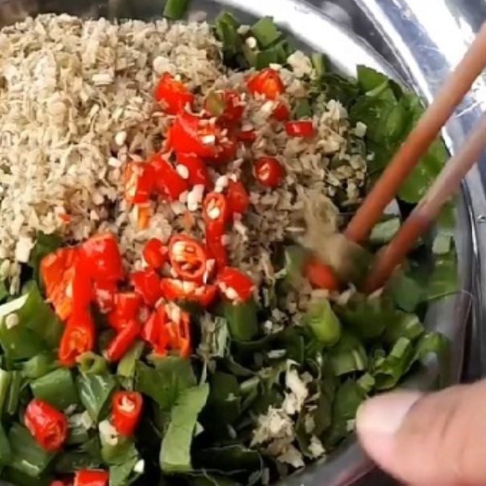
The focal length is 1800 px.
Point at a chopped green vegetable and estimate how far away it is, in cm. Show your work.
Position in the image: (182, 429)
Endpoints: (169, 472), (200, 384)
Apparent size = √((200 − 169)² + (472 − 384)²) = 93 px
Physical size ≈ 3.2 cm
Distance from the camera = focal length × physical size / apparent size = 1800 × 3.2 / 93 = 61.9 cm
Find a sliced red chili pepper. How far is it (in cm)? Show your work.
Position in the image: (59, 280)
Endpoints: (58, 250), (60, 320)
Apparent size = √((60 − 58)² + (320 − 250)²) = 70 px
Physical size ≈ 2.5 cm
Distance from the camera = focal length × physical size / apparent size = 1800 × 2.5 / 70 = 64.3 cm
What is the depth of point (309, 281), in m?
0.644
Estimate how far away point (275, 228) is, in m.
0.651
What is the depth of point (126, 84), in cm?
67.4
